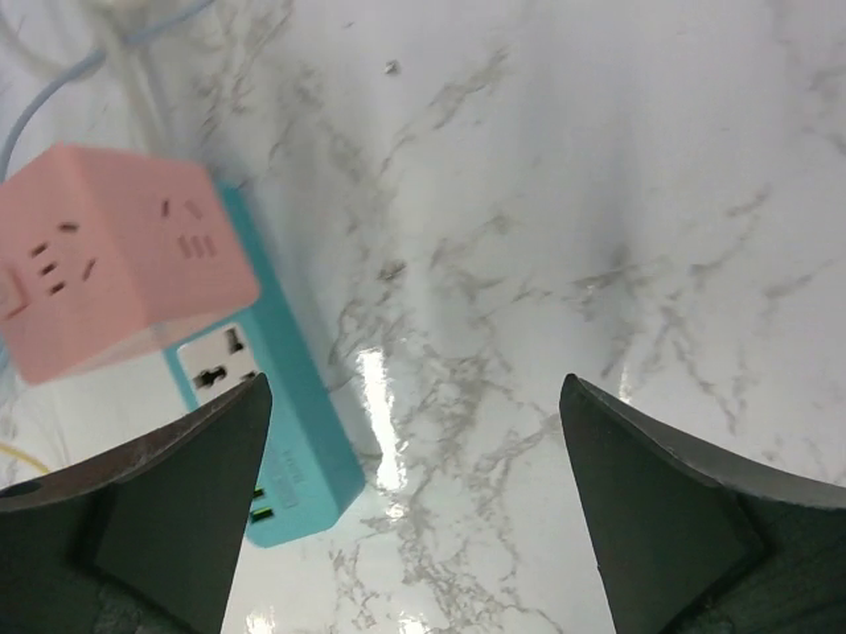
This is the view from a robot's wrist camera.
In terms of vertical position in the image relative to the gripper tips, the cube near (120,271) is further up.
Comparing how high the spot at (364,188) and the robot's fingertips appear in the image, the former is higher.
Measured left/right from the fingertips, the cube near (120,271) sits 9 centimetres to the left.
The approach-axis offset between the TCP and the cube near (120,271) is 3 centimetres.
